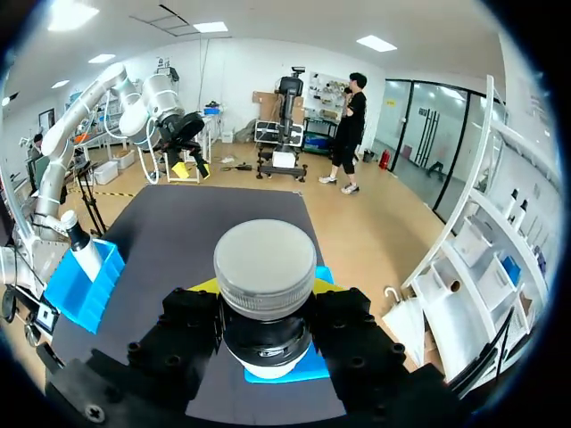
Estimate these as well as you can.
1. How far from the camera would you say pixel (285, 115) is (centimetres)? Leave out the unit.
224
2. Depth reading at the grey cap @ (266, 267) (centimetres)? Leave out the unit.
7
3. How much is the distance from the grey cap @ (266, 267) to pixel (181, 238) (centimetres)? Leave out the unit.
50
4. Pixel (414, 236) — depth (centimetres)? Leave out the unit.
183
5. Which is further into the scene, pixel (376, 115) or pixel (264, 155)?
pixel (376, 115)
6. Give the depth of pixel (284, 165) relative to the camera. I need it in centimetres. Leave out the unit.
253
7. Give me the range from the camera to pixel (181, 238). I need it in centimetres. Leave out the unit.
49
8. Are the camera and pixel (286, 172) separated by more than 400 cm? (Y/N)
N
